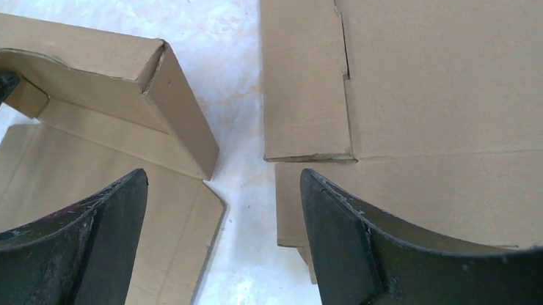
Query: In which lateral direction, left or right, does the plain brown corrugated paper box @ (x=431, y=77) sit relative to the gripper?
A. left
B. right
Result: B.
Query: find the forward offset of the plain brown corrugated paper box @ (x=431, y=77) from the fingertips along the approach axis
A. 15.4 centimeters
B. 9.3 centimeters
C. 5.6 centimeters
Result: B.
